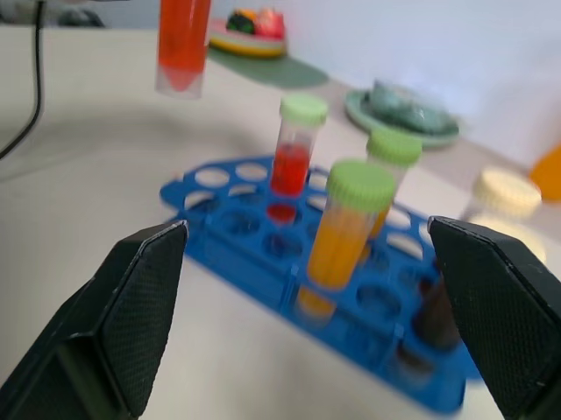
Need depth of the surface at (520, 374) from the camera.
Approx. 6.3 cm
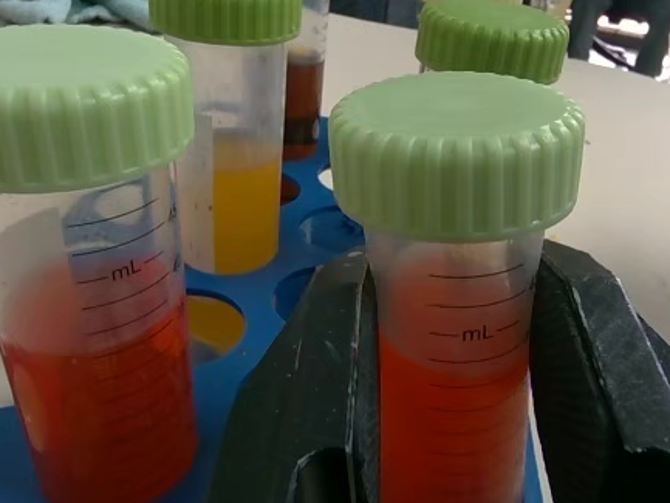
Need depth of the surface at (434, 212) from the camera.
Approx. 6.9 cm
